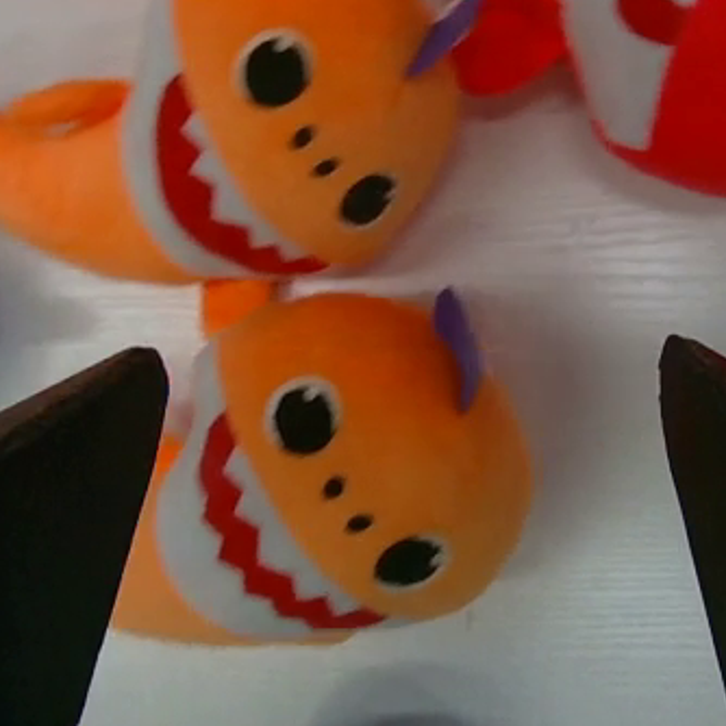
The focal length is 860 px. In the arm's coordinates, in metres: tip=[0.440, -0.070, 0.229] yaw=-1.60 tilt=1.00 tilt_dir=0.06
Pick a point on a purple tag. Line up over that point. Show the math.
Purple tag: at (451, 320)
Spot straight below the gripper: (477, 359)
Error right in the picture ≈ -0.008 m
Error up in the picture ≈ 0.012 m
Picture right, in the arm's axes = (cos(yaw), sin(yaw)) = (cos(-1.60), sin(-1.60)) = (-0.029, -1.000)
Picture up, in the arm's axes = (-sin(yaw), cos(yaw)) = (1.000, -0.029)
Move = error right * picture right + error up * picture up = -0.008 * (-0.029, -1.000) + 0.012 * (1.000, -0.029) = (0.012, 0.008) m
New position = tip + move = (0.440, -0.070) + (0.012, 0.008) = (0.452, -0.062) m
Length of the move = sqrt(0.012^2 + 0.008^2) = 0.014 m
Lined up before moving (within 0.02 m)? 0.014 < 0.02, so yes
